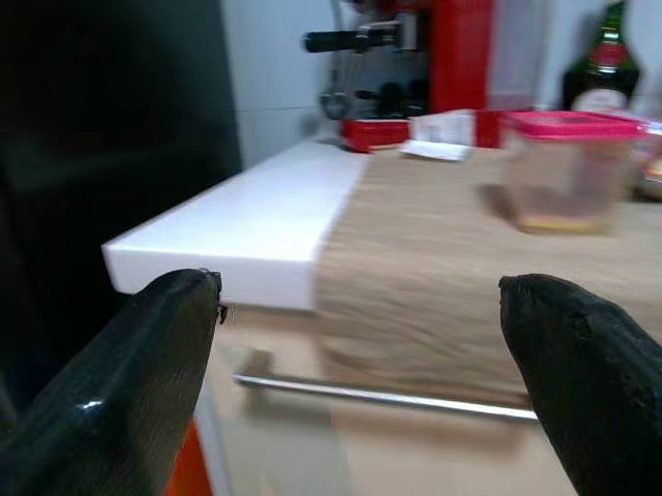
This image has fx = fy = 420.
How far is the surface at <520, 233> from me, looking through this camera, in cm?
26.6 centimeters
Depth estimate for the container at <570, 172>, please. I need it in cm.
24.5 centimeters
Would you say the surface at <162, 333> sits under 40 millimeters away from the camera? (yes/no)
no
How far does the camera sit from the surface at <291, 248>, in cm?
26.2 centimeters
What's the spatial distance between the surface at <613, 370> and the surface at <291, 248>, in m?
0.211 meters
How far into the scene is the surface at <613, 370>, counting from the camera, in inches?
2.5 inches
